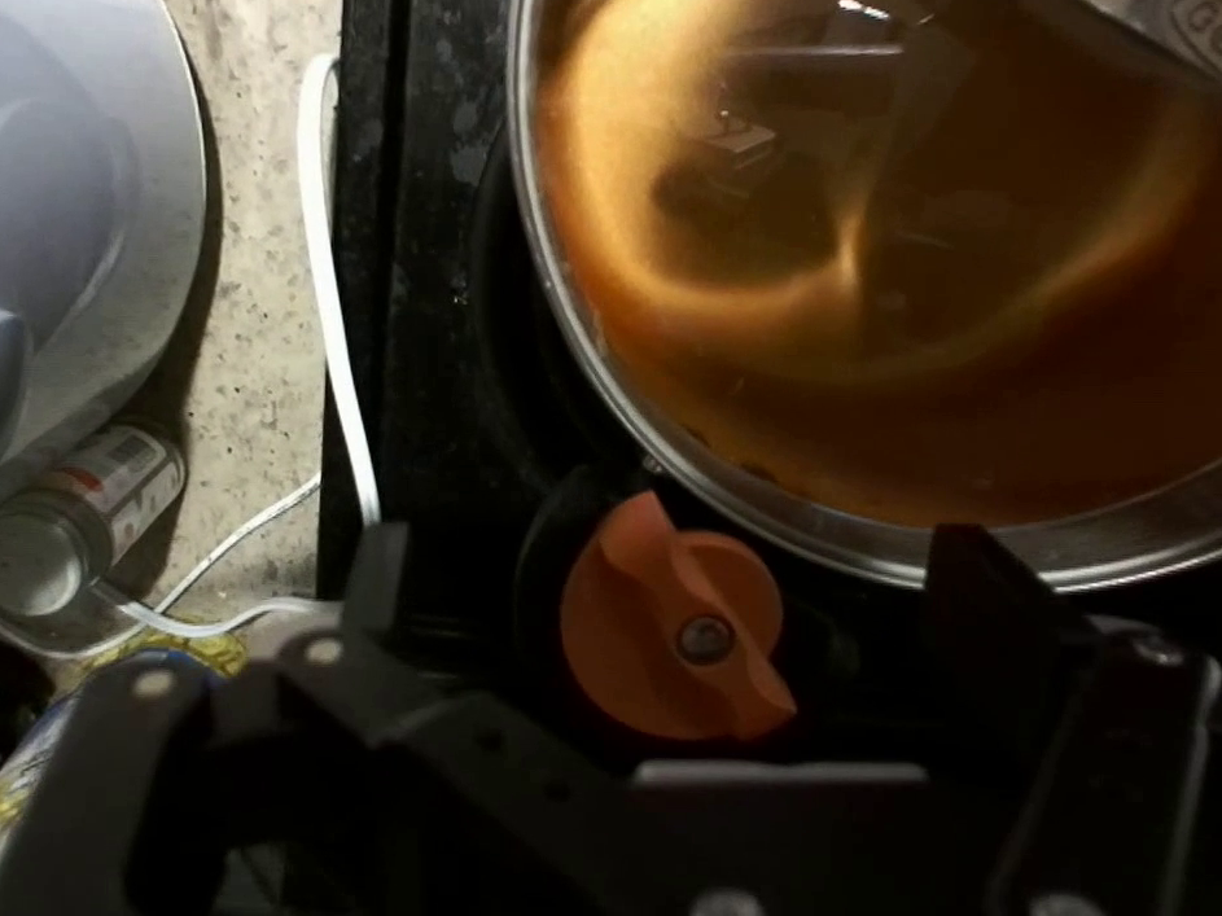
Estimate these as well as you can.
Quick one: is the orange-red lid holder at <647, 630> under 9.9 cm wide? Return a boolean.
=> true
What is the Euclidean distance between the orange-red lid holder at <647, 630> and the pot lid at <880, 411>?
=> about 16.6 cm
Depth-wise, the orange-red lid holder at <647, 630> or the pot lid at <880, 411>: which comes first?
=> the orange-red lid holder
